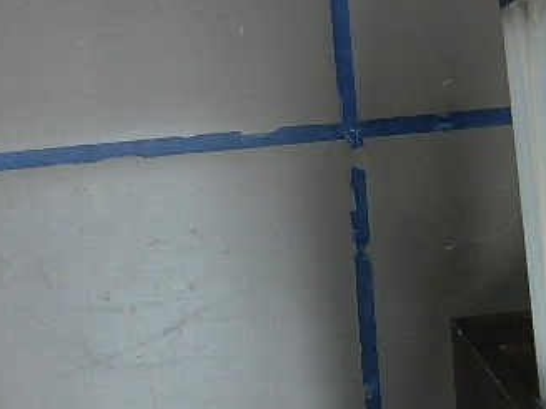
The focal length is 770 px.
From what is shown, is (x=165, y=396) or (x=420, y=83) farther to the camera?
(x=165, y=396)

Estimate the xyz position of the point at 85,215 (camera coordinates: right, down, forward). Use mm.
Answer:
(-108, 6, 449)

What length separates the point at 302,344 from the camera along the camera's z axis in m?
0.461

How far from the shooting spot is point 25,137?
442 millimetres

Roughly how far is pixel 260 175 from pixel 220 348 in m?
0.107

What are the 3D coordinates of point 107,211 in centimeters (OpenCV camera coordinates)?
(-9.6, 0.4, 44.8)

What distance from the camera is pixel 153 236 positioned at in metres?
0.450

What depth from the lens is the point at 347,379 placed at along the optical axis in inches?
18.27

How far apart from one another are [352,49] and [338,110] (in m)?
0.035

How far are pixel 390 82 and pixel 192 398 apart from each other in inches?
8.71

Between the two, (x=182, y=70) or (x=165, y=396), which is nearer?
(x=182, y=70)

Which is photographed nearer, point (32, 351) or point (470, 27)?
point (470, 27)

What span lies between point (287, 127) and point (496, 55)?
0.409 ft

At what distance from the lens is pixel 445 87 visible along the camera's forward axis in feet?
1.431

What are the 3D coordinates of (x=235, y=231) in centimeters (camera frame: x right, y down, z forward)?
(-2.2, 1.6, 45.0)

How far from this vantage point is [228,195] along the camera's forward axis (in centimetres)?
44.7

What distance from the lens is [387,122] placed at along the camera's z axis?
0.440 m

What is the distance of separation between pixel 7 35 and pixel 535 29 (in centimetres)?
28.4

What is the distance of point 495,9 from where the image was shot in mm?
429

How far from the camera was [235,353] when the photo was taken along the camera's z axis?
1.515ft

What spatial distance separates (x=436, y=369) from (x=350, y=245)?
9.4 cm
